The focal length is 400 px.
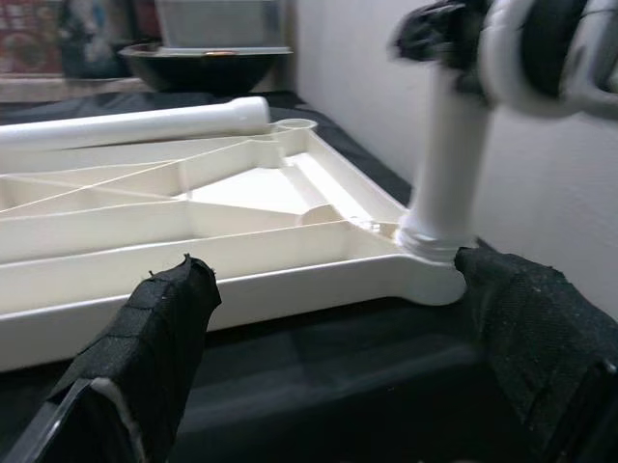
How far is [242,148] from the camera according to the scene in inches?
17.30

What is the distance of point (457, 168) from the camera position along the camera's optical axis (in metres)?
0.236

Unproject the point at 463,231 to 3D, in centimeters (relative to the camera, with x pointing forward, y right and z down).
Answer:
(25.5, 9.7, 0.0)

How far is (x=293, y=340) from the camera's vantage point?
232 millimetres

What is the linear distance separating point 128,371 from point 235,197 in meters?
0.335

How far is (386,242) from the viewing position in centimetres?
27.0

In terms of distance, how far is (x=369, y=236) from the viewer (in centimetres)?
27.8

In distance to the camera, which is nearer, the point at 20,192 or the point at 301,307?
the point at 301,307

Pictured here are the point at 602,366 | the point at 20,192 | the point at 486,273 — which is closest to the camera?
the point at 602,366

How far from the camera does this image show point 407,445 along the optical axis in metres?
0.194

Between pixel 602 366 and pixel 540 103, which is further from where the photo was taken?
pixel 540 103

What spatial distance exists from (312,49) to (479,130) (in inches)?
24.89

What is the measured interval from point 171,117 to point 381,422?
0.393 metres

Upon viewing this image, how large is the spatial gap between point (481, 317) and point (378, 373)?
137 millimetres

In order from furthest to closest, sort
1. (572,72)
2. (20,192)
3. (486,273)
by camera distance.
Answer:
(20,192) > (572,72) > (486,273)

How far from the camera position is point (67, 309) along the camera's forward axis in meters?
0.192

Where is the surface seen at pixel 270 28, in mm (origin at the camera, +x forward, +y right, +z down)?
(819, -91, -426)

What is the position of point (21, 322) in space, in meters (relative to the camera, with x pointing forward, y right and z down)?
(0.187, -0.140, 0.043)

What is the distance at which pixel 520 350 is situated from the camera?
7.8 cm

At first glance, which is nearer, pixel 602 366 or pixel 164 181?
pixel 602 366

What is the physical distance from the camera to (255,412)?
0.636ft

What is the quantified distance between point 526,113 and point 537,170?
7.25 inches

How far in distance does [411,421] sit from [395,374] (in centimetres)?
2.5
